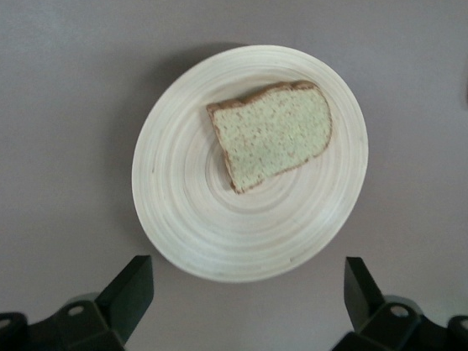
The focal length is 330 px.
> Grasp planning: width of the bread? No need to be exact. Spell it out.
fourteen centimetres
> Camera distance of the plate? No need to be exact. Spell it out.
thirty-nine centimetres
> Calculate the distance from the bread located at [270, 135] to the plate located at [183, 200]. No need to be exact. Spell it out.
thirteen centimetres
